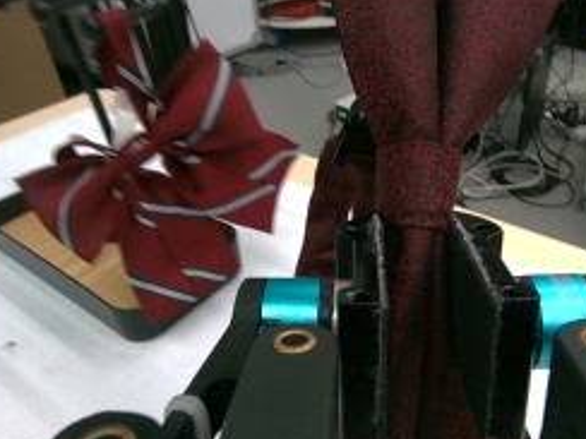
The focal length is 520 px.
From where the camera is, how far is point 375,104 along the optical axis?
9.9 centimetres

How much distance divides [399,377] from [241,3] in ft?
8.796

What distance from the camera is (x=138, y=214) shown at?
11.80 inches

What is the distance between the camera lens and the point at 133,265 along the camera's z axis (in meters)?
0.310

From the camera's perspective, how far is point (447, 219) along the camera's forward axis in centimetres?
9.9

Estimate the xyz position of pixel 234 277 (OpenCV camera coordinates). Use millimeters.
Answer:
(-37, 38, 346)

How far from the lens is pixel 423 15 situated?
9.5cm

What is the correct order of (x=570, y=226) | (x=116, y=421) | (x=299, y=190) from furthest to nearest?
(x=570, y=226) > (x=299, y=190) > (x=116, y=421)

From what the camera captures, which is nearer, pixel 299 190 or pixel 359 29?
pixel 359 29

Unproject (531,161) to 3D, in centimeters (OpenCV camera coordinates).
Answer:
(78.8, -19.1, 164.0)

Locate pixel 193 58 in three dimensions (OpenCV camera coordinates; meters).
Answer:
(-0.050, -0.083, 0.281)

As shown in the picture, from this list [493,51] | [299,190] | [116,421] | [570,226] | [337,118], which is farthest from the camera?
[337,118]

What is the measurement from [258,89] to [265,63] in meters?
0.335

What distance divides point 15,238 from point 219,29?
2.300m

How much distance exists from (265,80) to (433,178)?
2506 mm

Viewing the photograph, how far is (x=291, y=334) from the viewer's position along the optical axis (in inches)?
2.83

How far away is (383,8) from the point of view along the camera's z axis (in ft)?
0.309

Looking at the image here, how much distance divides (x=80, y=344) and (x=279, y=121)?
1.862 metres

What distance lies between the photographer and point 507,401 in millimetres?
76

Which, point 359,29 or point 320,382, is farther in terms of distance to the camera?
point 359,29

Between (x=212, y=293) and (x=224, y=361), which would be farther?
(x=212, y=293)

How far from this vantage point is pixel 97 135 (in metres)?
0.591

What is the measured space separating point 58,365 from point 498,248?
1.027ft
